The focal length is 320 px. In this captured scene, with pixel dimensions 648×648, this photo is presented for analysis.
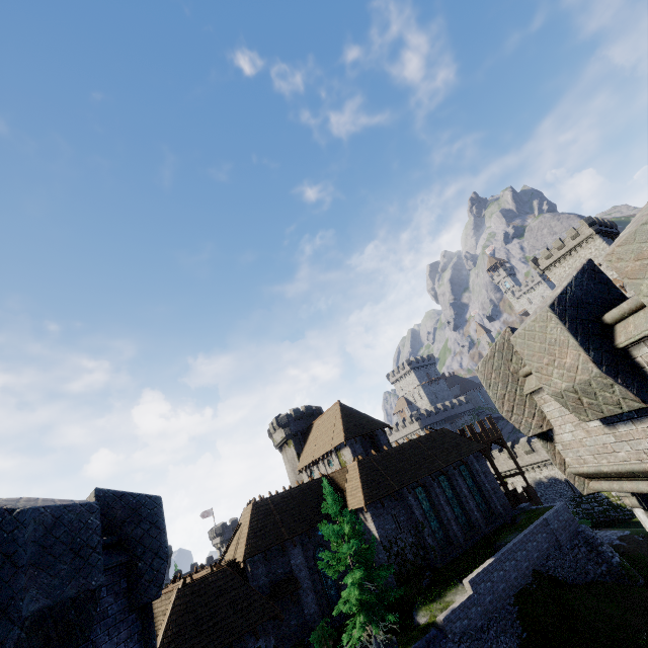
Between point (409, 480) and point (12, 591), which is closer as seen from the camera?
point (12, 591)

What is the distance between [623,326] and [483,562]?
1079 inches

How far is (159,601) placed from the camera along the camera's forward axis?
2039 centimetres

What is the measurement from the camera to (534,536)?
24.6 metres

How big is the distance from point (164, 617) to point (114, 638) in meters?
19.7

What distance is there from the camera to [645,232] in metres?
3.45

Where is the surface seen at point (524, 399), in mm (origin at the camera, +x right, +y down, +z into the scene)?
(4446, 1669, 7168)

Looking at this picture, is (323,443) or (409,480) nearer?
(409,480)

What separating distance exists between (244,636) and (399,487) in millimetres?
14273

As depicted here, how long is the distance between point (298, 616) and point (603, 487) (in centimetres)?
2436

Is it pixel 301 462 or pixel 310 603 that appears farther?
pixel 301 462

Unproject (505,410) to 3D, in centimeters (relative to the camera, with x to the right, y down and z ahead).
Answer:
(416, 198, 742)

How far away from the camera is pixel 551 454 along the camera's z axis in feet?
22.9

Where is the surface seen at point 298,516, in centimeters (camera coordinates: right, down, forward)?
(-205, 1532, 2573)

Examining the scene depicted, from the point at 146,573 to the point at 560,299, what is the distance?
9027 millimetres

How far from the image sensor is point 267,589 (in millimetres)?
22141

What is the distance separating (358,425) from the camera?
39.8 m

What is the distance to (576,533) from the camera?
86.4ft

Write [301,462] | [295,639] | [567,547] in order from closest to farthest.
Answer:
[295,639], [567,547], [301,462]

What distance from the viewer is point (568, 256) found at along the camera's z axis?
191ft

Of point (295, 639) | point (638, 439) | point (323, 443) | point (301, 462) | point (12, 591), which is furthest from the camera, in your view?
point (301, 462)

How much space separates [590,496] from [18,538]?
58.9 meters

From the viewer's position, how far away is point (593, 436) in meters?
5.82
